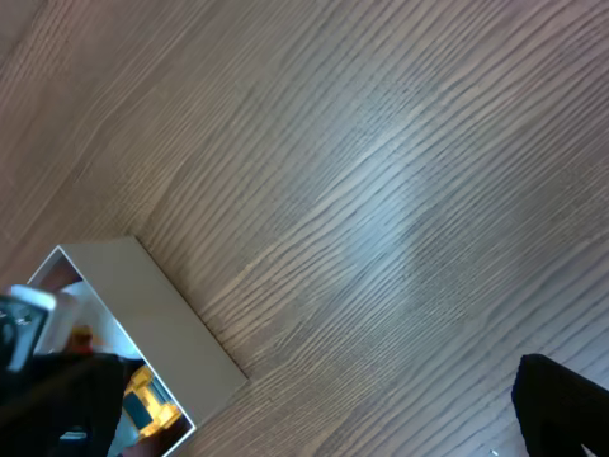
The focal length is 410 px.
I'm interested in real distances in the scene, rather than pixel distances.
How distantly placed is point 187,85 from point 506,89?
0.948ft

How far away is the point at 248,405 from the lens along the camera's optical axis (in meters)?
0.406

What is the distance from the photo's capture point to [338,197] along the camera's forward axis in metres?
0.364

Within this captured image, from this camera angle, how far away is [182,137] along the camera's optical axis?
410mm

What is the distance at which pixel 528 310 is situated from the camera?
1.053ft

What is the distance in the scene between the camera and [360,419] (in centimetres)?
37.0

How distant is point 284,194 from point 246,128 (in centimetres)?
7.3

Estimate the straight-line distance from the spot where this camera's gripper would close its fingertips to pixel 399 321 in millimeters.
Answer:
275

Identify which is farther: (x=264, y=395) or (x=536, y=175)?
(x=264, y=395)

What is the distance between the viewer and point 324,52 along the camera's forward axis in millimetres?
359

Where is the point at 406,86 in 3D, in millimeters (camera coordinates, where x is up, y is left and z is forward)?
(118, -85, 339)

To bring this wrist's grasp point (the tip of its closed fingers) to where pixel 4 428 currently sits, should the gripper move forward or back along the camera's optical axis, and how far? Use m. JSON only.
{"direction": "back", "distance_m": 0.031}

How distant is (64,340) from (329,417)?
238mm

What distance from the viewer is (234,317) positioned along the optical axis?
405 mm

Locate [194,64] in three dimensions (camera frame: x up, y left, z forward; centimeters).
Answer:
(16.0, 10.7, 40.1)

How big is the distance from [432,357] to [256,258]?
0.588 ft

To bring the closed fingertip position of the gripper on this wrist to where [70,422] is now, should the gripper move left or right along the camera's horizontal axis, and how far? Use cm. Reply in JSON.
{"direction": "left", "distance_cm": 4.7}

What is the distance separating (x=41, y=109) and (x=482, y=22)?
1.517 ft

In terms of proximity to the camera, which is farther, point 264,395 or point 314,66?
point 264,395

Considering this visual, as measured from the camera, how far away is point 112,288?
35.7 cm

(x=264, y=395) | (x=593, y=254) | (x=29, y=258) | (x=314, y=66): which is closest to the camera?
(x=593, y=254)

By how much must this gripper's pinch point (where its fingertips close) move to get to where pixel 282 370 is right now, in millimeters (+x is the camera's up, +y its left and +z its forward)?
(-100, 23, 297)

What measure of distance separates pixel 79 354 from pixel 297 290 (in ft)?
0.652

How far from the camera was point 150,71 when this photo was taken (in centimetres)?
41.7

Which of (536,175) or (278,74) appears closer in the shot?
(536,175)

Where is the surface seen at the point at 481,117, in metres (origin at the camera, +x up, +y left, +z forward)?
(0.088, -0.141, 0.322)

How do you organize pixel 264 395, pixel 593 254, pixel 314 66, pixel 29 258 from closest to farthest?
pixel 593 254 < pixel 314 66 < pixel 264 395 < pixel 29 258
